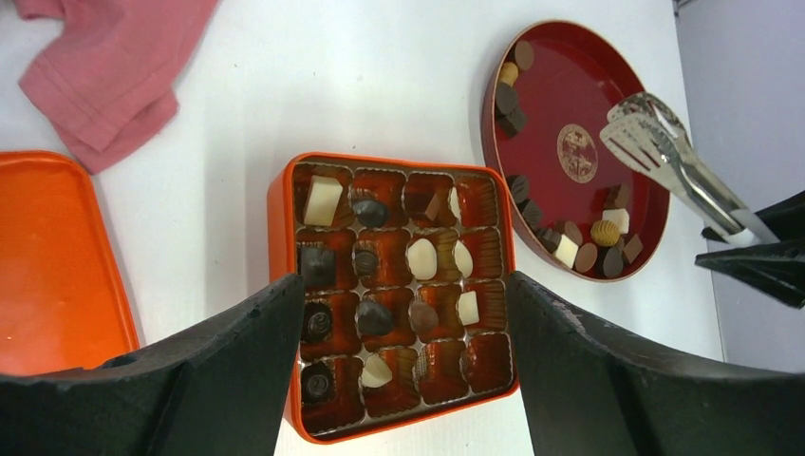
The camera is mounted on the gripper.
Which side of the photo is the orange lid on, left or right?
=> left
To blur out the part of the red cloth at column 96, row 81 for privacy, which half of the image can stay sharp, left or right?
=> right
If I slice the image with a vertical cut through the gripper, which piece, left or right, would not contain the orange lid?
=> right
